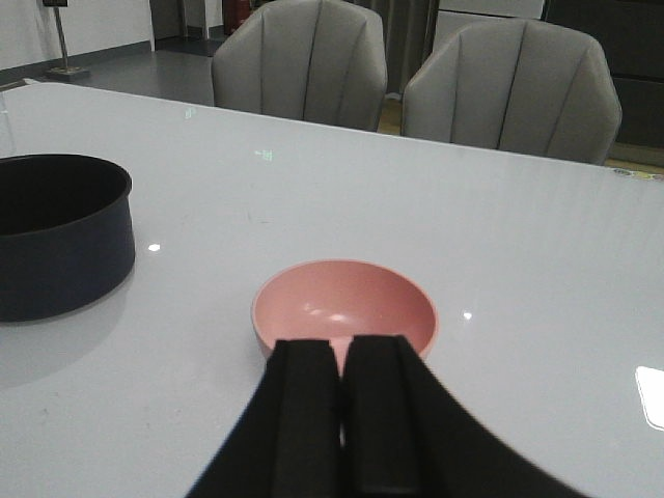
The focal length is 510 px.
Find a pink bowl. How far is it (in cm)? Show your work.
Pixel: (333, 300)
Edges: (255, 328), (427, 298)
Span in the image = √((427 - 255)² + (328 - 298)²) = 175 px
Physical span ≈ 13.1 cm
Distance = focal length × physical span / span in the image = 510 × 13.1 / 175 = 38.2 cm
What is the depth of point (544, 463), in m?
0.34
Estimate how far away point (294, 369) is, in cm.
10.1
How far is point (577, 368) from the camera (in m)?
0.41
